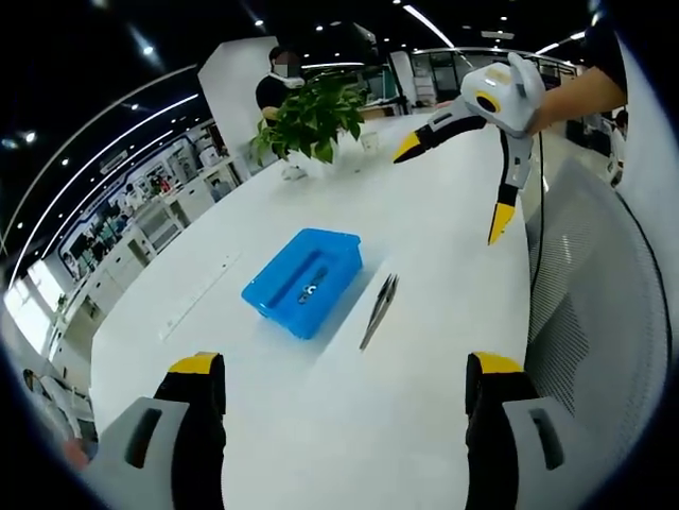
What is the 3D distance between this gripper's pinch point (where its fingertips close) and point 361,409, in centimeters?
13.2

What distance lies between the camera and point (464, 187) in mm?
452

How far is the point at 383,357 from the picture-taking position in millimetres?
235

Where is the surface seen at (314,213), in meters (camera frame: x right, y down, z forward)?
(-0.071, -0.103, 0.542)

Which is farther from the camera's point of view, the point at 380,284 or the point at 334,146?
the point at 334,146

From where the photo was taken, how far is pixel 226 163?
8.348 feet

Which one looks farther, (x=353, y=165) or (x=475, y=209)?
(x=353, y=165)

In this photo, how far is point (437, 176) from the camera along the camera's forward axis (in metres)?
0.523

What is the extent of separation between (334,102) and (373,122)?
1.011m

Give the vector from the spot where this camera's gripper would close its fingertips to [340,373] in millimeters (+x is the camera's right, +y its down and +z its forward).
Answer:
(-7, 79, 118)

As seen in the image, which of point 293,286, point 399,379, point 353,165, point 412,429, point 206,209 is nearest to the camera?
point 412,429

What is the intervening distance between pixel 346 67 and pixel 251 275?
6399 millimetres

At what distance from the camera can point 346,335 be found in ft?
0.890

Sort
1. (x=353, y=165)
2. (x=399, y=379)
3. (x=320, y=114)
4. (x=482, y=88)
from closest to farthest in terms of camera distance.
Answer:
(x=482, y=88), (x=399, y=379), (x=320, y=114), (x=353, y=165)

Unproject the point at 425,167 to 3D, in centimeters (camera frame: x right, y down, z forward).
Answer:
(24.1, -25.5, 58.5)

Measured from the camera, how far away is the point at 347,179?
65.2 centimetres

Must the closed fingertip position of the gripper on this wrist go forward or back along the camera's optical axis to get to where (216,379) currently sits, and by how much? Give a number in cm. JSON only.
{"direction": "back", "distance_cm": 3.8}

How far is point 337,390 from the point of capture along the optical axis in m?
0.218

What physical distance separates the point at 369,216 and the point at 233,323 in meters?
0.338

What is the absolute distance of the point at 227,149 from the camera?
3.006m

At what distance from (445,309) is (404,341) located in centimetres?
6.6

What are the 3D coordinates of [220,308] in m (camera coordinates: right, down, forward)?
(-0.236, 0.103, 0.374)

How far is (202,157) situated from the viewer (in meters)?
2.701

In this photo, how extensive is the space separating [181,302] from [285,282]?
0.299 m

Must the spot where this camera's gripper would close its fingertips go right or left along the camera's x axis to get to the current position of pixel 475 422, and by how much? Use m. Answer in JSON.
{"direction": "right", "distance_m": 0.043}

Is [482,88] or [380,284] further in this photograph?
[380,284]

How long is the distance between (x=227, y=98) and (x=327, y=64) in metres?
3.258
